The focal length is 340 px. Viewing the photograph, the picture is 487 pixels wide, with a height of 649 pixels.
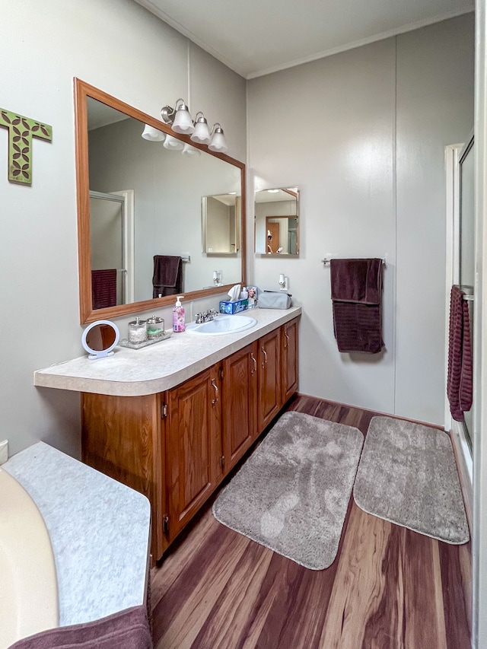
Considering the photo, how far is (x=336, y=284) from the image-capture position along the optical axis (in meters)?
2.62

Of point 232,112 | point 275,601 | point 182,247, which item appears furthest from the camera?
point 232,112

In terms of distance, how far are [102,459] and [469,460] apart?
1.82 meters

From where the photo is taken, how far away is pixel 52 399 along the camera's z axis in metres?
1.50

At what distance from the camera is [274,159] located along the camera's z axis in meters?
2.86

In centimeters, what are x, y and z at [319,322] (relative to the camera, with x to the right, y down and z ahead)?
(63, -2, 285)

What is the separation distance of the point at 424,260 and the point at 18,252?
2.41 m

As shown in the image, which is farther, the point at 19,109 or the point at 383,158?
the point at 383,158

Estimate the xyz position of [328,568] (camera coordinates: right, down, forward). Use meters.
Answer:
(0.35, 1.01, 1.41)

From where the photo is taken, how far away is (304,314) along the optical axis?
2.90 m

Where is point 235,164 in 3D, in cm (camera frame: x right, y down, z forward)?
(-7, -131, 280)

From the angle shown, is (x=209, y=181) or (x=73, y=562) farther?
(x=209, y=181)

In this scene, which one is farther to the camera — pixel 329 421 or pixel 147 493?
pixel 329 421

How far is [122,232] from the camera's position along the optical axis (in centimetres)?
182

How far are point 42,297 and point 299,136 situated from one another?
7.58ft

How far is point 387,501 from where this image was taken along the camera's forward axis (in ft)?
5.81

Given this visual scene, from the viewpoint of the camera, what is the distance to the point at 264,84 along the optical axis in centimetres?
283

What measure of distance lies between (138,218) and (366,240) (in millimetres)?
1659

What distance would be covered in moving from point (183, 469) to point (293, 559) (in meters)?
0.60

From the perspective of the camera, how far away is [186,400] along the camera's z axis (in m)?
1.47

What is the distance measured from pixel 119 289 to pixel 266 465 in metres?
1.34

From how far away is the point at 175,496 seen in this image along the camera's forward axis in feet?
4.71

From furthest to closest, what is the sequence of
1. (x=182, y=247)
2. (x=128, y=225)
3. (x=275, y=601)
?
(x=182, y=247) → (x=128, y=225) → (x=275, y=601)
